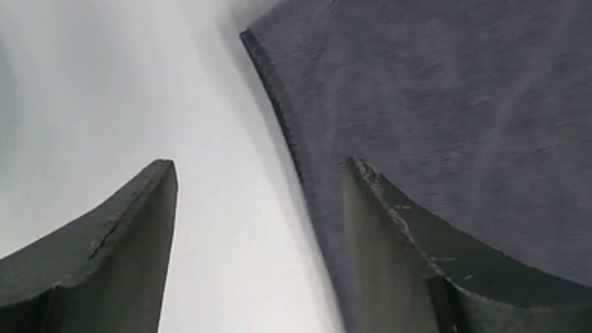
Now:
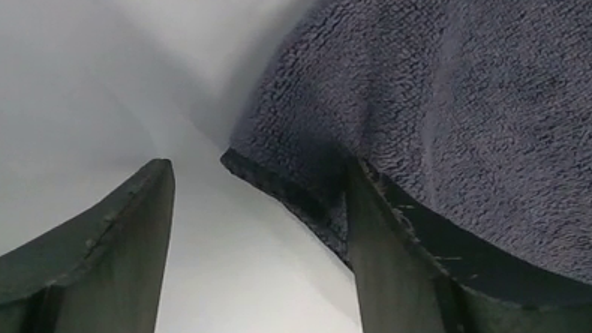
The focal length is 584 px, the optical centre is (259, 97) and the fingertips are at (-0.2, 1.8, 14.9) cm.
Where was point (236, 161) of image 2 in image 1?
[248, 38]
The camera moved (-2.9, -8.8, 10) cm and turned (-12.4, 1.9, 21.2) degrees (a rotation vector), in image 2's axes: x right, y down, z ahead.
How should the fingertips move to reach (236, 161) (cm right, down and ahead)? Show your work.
Match in image 1: (248, 38)
Lens distortion: small
With the camera's turn undone = (248, 38) rotated by (12.4, -1.9, -21.2) degrees = (183, -80)
Disparity in y = -80 − 161 = -241 px
Pixels from centre = -80 − 97 = -177 px
Depth = (focal length × move down − pixels from centre × move ahead) / disparity = (584 × (-8.8) − (-177) × 10) / (-241) = (-5139.2 − (-1770)) / (-241) = -3369.2 / (-241) = 14.0 cm
Right of the camera = (x − centre x) × depth / focal length = (236 − 259) × 14.0 / 584 = -0.6 cm
Down from the camera = (y − centre y) × depth / focal length = (161 − 97) × 14.0 / 584 = 1.5 cm
Offset = (right, down, depth) − fingertips = (-0.6, 1.5, 14.0) − (-0.2, 1.8, 14.9) = (-0.4, -0.3, -0.9) cm
Would the fingertips close on that exact spot? yes
